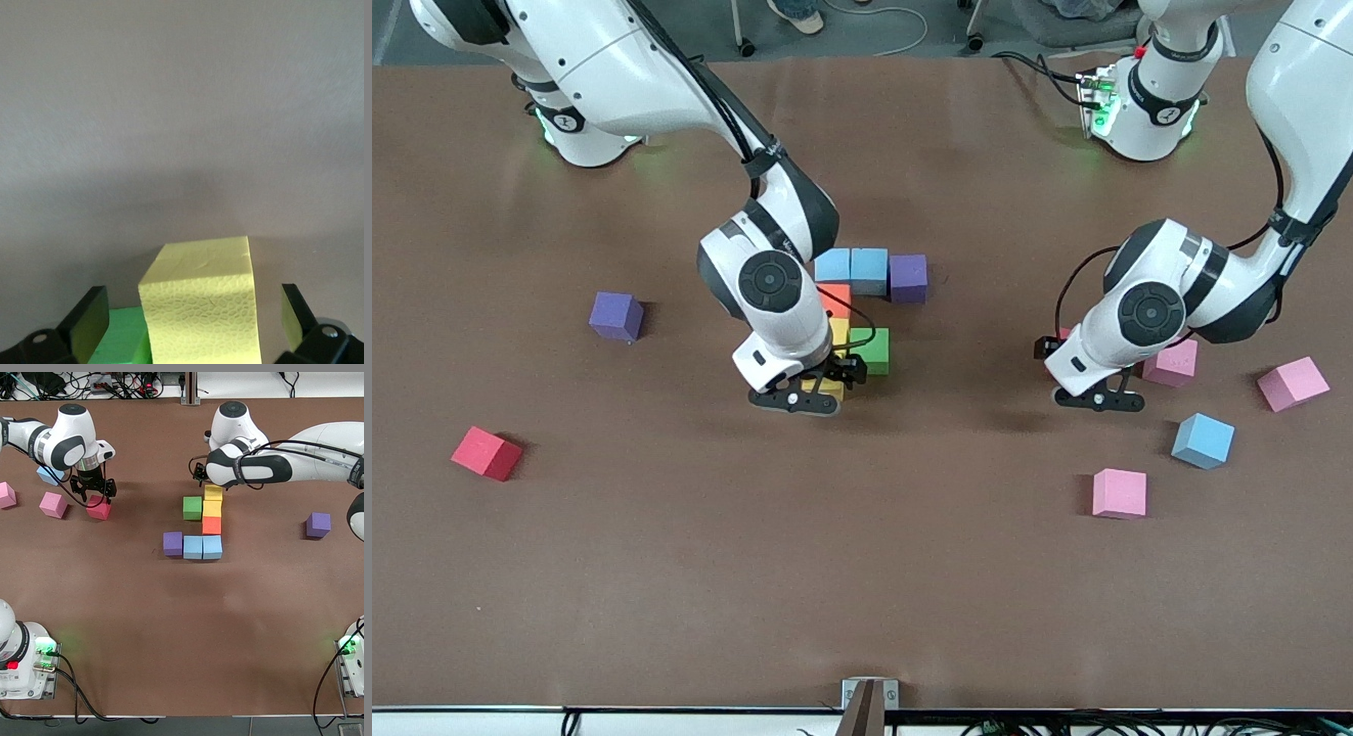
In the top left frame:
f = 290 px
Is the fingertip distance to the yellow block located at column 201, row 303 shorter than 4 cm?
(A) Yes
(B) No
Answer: A
